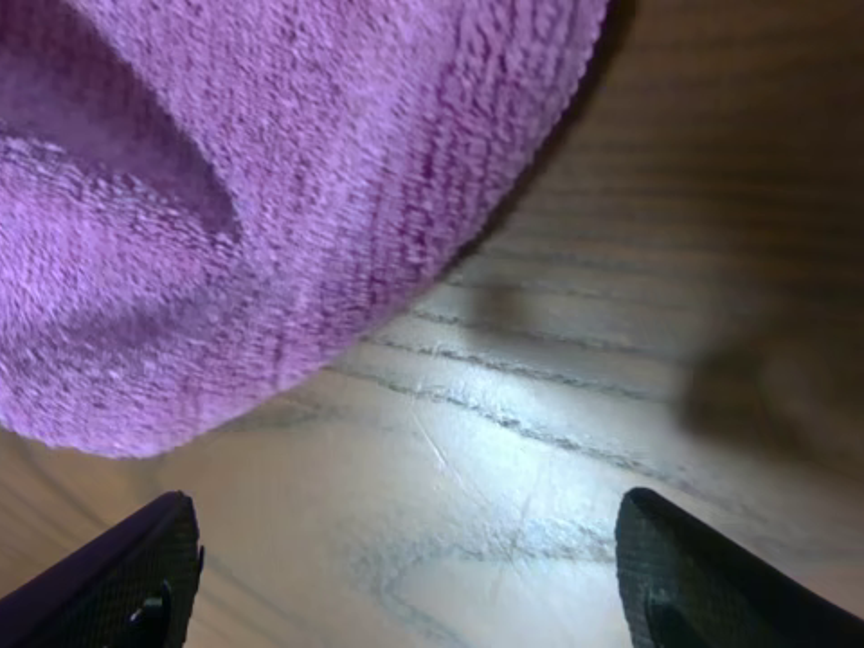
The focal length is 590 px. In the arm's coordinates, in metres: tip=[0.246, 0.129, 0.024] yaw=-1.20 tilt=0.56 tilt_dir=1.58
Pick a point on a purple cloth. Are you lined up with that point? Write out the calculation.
Purple cloth: at (159, 186)
Going straight down, the gripper lands at: (492, 442)
Error right in the picture ≈ -0.082 m
Error up in the picture ≈ 0.054 m
Picture right, in the arm's axes = (cos(yaw), sin(yaw)) = (cos(-1.20), sin(-1.20)) = (0.362, -0.932)
Picture up, in the arm's axes = (-sin(yaw), cos(yaw)) = (0.932, 0.362)
Move = error right × picture right + error up × picture up = -0.082 × (0.362, -0.932) + 0.054 × (0.932, 0.362) = (0.021, 0.096) m
Goal = tip + move = (0.246, 0.129) + (0.021, 0.096) = (0.267, 0.225) m
Distance to move = √(0.021² + 0.096²) = 0.098 m
Lined up (within 0.02 m)? 0.098 ≥ 0.02, so no
